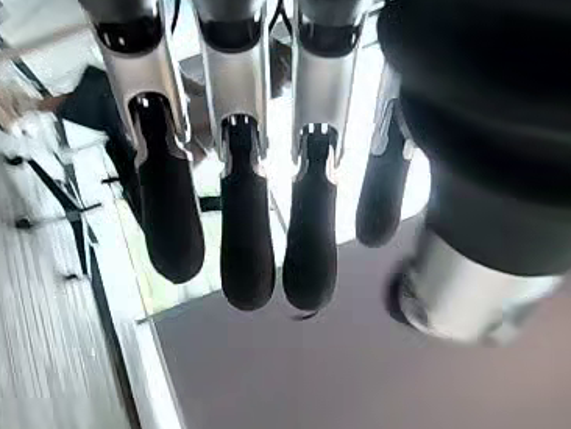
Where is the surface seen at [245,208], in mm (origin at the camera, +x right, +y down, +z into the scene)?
(-11, -2, 133)

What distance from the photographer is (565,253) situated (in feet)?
0.386

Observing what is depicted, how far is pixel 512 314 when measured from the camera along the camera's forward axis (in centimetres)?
15.1

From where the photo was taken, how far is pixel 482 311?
14.8 cm

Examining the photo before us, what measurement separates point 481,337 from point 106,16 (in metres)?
0.146

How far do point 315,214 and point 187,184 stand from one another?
0.111ft

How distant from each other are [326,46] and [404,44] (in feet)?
0.123

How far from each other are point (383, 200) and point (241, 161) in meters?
0.053

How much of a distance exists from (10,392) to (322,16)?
4.714ft

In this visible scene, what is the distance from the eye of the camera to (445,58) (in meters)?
0.076

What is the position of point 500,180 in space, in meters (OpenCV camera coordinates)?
(0.039, -0.006, 0.087)

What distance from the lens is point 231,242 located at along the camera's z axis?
0.134 meters

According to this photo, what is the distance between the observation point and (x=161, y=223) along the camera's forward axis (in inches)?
4.90

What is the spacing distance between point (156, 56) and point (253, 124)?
3.0 centimetres

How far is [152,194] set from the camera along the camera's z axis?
0.409 feet

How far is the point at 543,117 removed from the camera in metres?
0.073

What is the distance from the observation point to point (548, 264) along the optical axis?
12.3 centimetres

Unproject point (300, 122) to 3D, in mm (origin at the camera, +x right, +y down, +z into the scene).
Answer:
(4, -24, 128)
